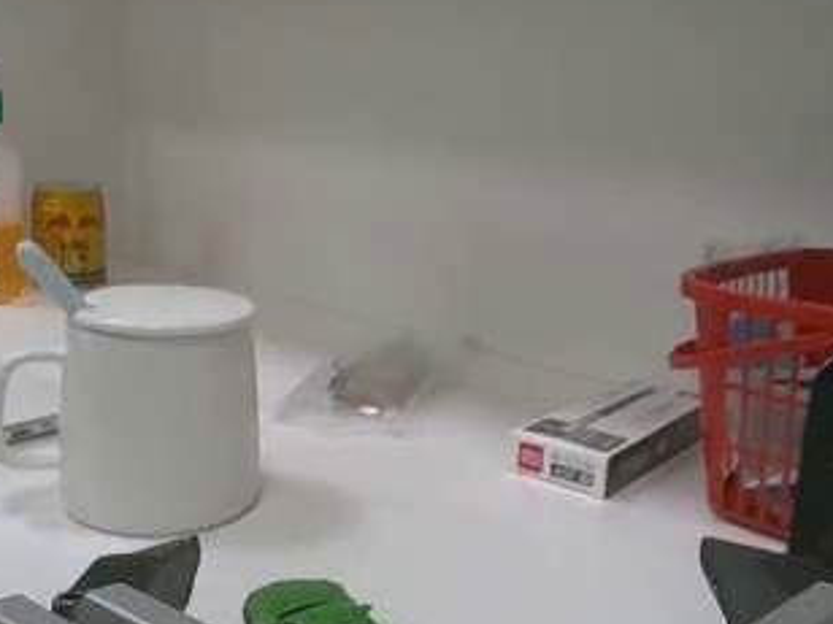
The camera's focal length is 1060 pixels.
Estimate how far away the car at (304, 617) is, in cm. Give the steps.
Real size ≈ 4.6 cm
Edges: (244, 617), (374, 617)
Size in pixels = 374 − 244 = 130 px
Distance from the camera = focal length × real size ÷ size in pixels = 1060 × 4.6 ÷ 130 = 37.5 cm
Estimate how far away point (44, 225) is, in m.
0.918
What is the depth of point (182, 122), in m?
1.014
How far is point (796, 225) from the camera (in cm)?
62.7
